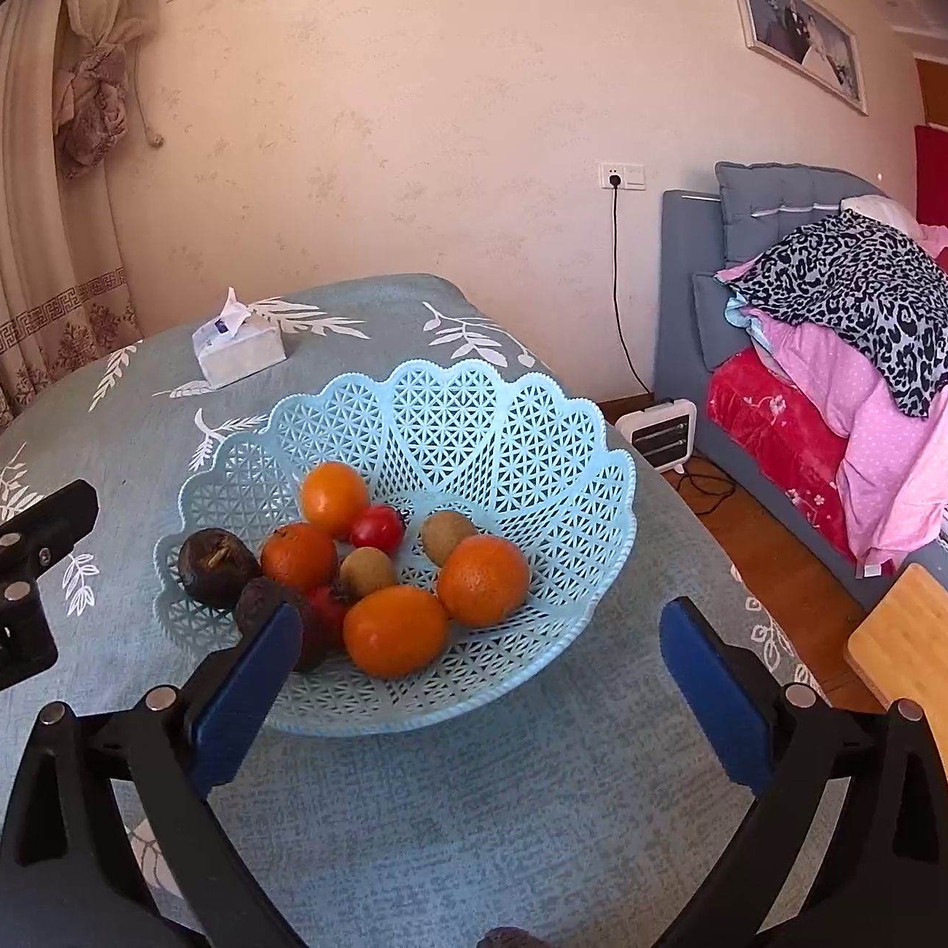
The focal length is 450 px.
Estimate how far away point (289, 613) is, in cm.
10.2
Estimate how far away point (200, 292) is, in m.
1.017
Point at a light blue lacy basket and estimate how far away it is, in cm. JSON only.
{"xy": [515, 456], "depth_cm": 24.2}
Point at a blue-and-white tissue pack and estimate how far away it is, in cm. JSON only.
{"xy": [240, 343], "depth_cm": 40.8}
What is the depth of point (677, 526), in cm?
21.9
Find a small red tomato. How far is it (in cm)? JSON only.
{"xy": [378, 528], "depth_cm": 20.9}
